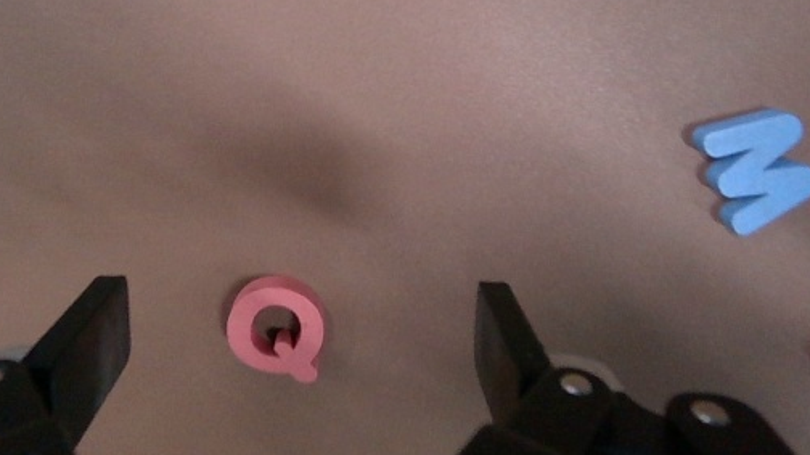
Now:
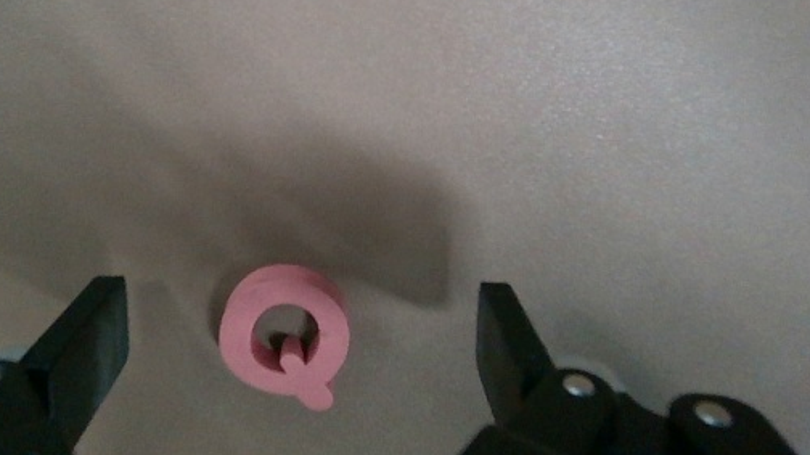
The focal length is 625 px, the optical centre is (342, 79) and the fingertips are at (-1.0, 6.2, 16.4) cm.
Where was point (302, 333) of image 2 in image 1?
[291, 327]
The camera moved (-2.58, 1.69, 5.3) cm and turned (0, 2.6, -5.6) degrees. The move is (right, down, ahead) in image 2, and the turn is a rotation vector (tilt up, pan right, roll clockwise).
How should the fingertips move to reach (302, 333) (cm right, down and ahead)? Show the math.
Match in image 1: (291, 327)
Lens distortion: small
With the camera's turn undone = (291, 327) rotated by (0, -2.6, 5.6) degrees = (238, 321)
Disparity in x = 238 − 302 = -64 px
Pixels from centre = 238 − 342 = -104 px
Depth = (focal length × move right − pixels from centre × move ahead) / disparity = (625 × (-2.58) − (-104) × 5.3) / (-64) = (-1612.5 − (-551.2)) / (-64) = -1061.3 / (-64) = 16.6 cm
Right of the camera = (x − centre x) × depth / focal length = (302 − 342) × 16.6 / 625 = -1.1 cm
Down from the camera = (y − centre y) × depth / focal length = (333 − 79) × 16.6 / 625 = 6.7 cm
Offset = (right, down, depth) − fingertips = (-1.1, 6.7, 16.6) − (-1.0, 6.2, 16.4) = (-0.1, 0.5, 0.2) cm
Between the fingers? yes
